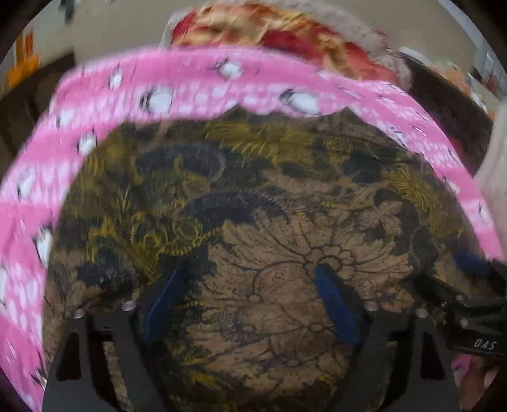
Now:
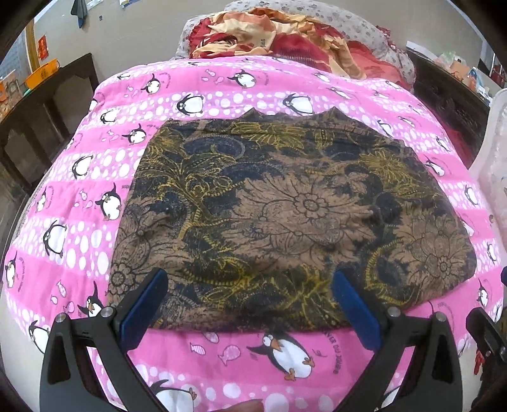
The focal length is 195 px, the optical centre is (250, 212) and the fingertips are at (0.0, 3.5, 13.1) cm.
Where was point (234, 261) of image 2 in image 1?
[207, 382]
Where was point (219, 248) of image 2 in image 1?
[184, 357]
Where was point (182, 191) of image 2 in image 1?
[124, 246]
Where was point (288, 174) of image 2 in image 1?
[295, 213]
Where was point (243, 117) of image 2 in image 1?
[223, 117]
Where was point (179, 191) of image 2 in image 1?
[120, 246]
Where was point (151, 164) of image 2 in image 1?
[83, 193]
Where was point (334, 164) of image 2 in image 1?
[360, 190]
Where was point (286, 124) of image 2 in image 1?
[286, 127]
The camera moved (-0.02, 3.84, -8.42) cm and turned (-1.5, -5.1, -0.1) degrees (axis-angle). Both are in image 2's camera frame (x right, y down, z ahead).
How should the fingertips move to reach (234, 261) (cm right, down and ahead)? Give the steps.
Match in image 1: (207, 382)
Lens distortion: too large to triangulate
Estimated depth ≈ 14.7 cm
Right of the camera = (x - centre x) · depth / focal length = (234 - 250) · 14.7 / 195 = -1.2 cm
Down from the camera = (y - centre y) · depth / focal length = (261 - 212) · 14.7 / 195 = 3.7 cm
Offset = (right, down, depth) - fingertips = (-1.2, 3.7, 14.7) - (0.0, 3.5, 13.1) = (-1.2, 0.2, 1.6) cm
Would closing now pinch that exact spot? no
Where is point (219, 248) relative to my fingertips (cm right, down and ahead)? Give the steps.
Match in image 1: (184, 357)
Lens distortion: too large to triangulate
Estimated depth ≈ 15.4 cm
Right of the camera = (x - centre x) · depth / focal length = (219 - 250) · 15.4 / 195 = -2.4 cm
Down from the camera = (y - centre y) · depth / focal length = (248 - 212) · 15.4 / 195 = 2.8 cm
Offset = (right, down, depth) - fingertips = (-2.4, 2.8, 15.4) - (0.0, 3.5, 13.1) = (-2.4, -0.7, 2.3) cm
Would closing now pinch that exact spot? no
